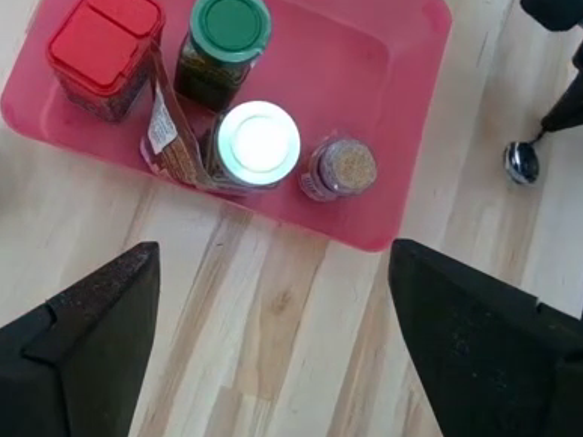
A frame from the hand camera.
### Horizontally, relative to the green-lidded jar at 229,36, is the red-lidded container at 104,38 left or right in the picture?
left

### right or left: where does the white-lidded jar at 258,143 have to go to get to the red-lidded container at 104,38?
left

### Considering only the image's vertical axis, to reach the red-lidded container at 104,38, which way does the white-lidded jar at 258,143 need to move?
up

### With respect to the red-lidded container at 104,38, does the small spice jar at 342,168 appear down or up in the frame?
down

